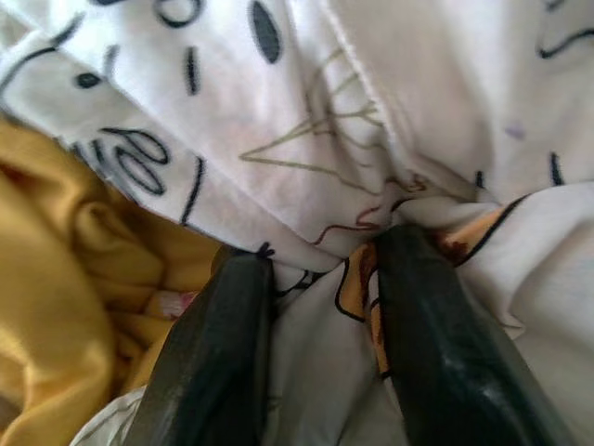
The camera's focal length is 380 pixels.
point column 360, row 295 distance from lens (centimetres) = 8.1
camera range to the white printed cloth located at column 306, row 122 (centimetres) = 7.0
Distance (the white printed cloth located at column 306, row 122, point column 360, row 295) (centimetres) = 3.8
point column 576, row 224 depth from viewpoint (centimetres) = 7.3
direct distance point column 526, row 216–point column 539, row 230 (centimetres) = 0.7
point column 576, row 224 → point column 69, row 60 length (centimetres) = 10.2
